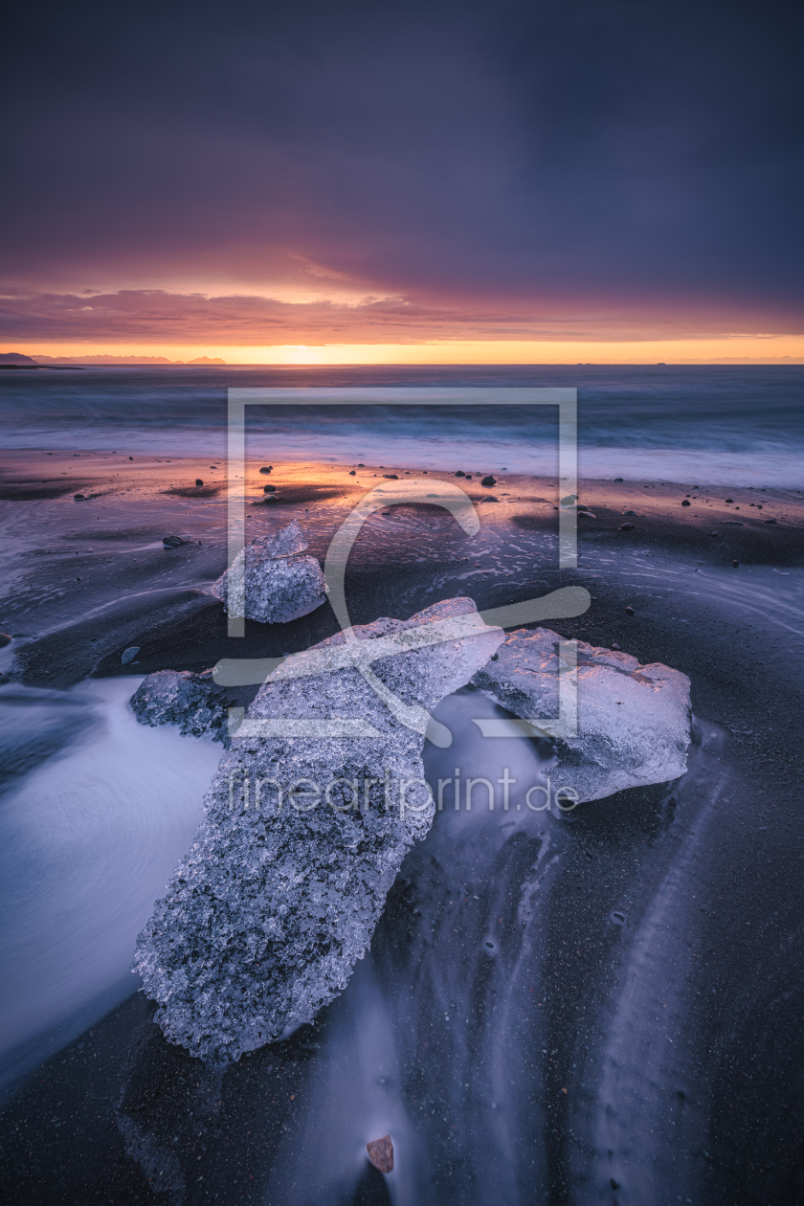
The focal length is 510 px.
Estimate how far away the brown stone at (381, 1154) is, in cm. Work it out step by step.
Endpoints: (385, 1134), (385, 1174)
Physical size: about 13.7 cm
Size in pixels = 1174 - 1134 = 40 px
Distance from the camera = focal length * physical size / size in pixels = 510 * 13.7 / 40 = 174.7 cm
